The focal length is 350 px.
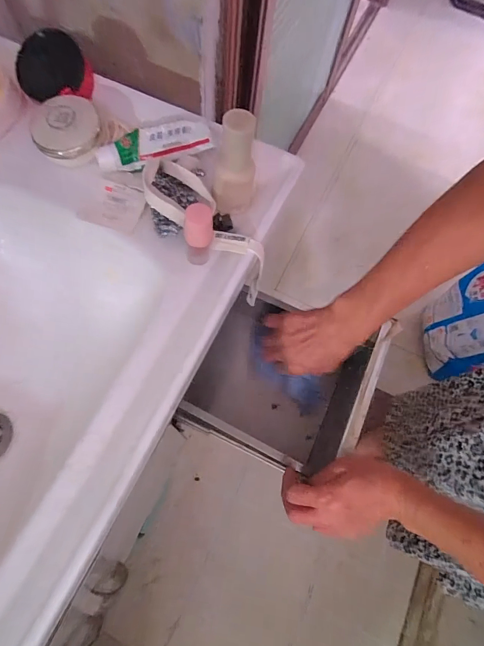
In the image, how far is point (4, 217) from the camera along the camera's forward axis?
379 millimetres

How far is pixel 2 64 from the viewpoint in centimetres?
39.3

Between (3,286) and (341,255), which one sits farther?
(341,255)

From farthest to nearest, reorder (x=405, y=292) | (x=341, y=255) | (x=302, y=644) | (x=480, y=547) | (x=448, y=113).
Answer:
(x=448, y=113) → (x=341, y=255) → (x=302, y=644) → (x=405, y=292) → (x=480, y=547)

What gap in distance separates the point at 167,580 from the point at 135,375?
87.8 cm

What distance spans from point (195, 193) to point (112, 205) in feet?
0.291

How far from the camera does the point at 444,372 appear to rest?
1.015 meters

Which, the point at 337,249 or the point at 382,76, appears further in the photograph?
the point at 382,76

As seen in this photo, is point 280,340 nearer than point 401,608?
Yes

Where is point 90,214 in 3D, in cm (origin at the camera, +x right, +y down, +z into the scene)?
(-15.7, -11.0, 35.6)

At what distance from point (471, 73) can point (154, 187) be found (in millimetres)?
1744

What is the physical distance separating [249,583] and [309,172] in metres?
1.325

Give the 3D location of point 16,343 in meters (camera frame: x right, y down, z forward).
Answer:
(-0.279, 0.026, 0.416)

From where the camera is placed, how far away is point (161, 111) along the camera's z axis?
1.292ft

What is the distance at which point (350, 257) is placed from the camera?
1188 millimetres

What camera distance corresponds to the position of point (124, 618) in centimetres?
84.0

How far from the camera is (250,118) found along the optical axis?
0.974 feet

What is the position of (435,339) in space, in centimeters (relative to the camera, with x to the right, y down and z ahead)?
(57.5, 5.3, 105.6)

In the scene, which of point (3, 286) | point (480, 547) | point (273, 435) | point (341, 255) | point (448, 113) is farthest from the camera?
point (448, 113)

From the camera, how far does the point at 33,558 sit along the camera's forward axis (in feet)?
0.783

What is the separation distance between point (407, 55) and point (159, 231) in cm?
173.8

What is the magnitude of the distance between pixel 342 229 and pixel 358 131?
1.470 feet

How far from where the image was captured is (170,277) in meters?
0.337
